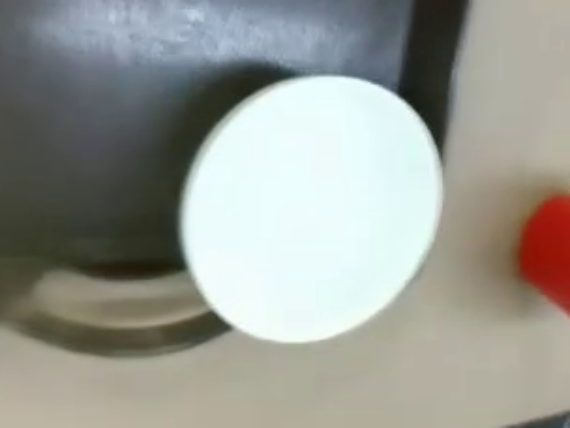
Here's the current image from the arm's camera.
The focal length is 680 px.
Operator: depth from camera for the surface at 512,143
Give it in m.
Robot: About 0.406 metres from the camera.
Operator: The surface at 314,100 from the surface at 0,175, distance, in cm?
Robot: Roughly 14.5 centimetres in a straight line.
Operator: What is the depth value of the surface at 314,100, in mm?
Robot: Looks like 313 millimetres.
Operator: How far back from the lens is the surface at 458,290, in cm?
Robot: The camera is 42.6 centimetres from the surface at 458,290.
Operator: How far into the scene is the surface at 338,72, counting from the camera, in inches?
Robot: Estimated at 13.1 inches.
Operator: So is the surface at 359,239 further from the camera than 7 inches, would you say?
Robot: yes
